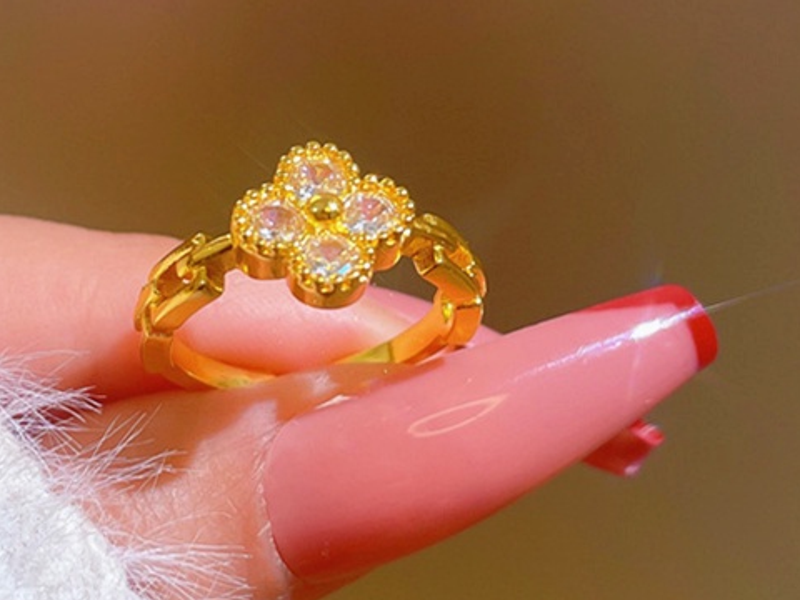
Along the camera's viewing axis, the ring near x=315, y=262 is 0.11 metres out.
